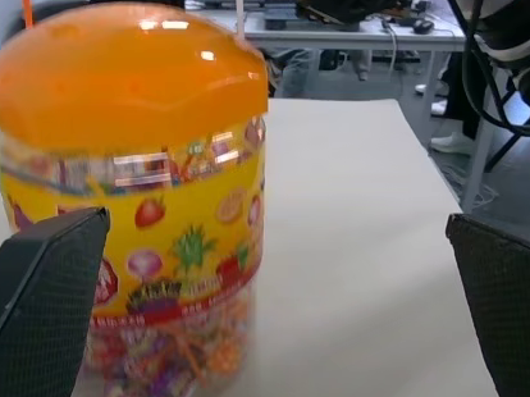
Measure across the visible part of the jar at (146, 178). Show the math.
Actual size: about 20.8 cm
Opposite edges: (96, 6), (209, 396)
Apparent size = sqrt((209 - 96)^2 + (396 - 6)^2) = 406 px
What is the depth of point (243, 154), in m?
0.212
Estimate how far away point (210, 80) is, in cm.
19.5
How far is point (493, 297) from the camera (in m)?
0.085
